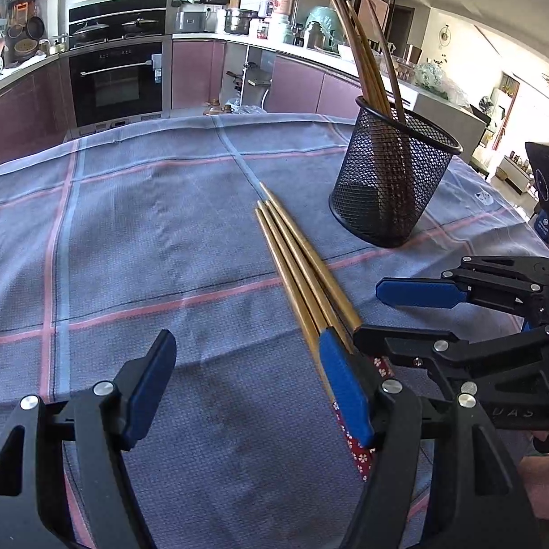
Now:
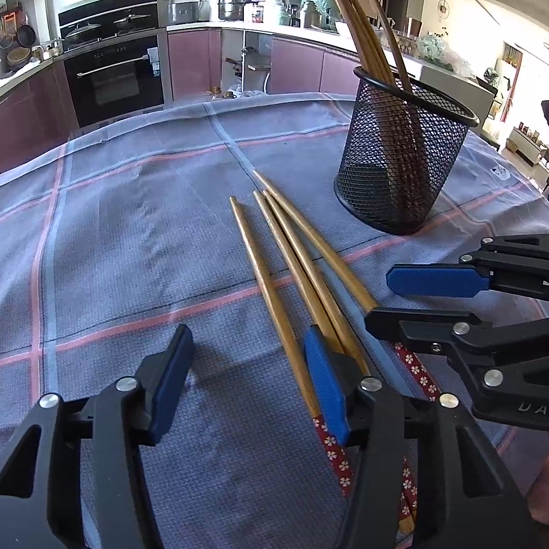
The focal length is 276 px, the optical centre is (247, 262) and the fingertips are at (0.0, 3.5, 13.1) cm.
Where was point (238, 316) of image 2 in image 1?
[244, 306]
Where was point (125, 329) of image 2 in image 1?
[140, 312]
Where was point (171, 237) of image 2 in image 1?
[183, 234]
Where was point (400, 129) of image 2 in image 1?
[392, 154]
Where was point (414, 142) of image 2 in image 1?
[403, 166]
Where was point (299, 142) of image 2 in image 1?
[298, 159]
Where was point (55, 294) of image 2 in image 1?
[69, 277]
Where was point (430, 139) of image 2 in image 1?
[417, 164]
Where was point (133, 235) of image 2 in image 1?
[147, 230]
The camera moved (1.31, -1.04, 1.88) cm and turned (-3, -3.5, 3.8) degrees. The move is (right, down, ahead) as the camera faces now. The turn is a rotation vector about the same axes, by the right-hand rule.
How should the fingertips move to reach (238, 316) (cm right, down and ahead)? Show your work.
In image 1: (244, 306)
Lens distortion: small
Corrected for the turn = (244, 306) rotated by (3, 3.5, -3.8) degrees = (263, 291)
Shift in x = 263 - 238 = 25 px
Pixels from centre = 263 - 247 = 16 px
Depth = (focal length * move right - pixels from centre * move ahead) / shift = (276 * 1.31 - 16 * 1.88) / 25 = (361.56 - 30.08) / 25 = 331.48 / 25 = 13.3 cm
Right of the camera = (x - centre x) * depth / focal length = (238 - 247) * 13.3 / 276 = -0.4 cm
Down from the camera = (y - centre y) * depth / focal length = (316 - 262) * 13.3 / 276 = 2.6 cm
From the fingertips = (right, down, depth) - fingertips = (-0.4, 2.6, 13.3) - (0.0, 3.5, 13.1) = (-0.4, -0.9, 0.2) cm
Between the fingers? yes
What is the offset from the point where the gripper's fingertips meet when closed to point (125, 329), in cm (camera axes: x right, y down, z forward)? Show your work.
In image 1: (140, 312)
Lens distortion: too large to triangulate
Depth by eye ~ 12.5 cm
Right of the camera ~ -6.1 cm
Down from the camera ~ 3.3 cm
From the fingertips = (right, down, depth) - fingertips = (-6.1, 3.3, 12.5) - (0.0, 3.5, 13.1) = (-6.1, -0.2, -0.6) cm
Between the fingers? no
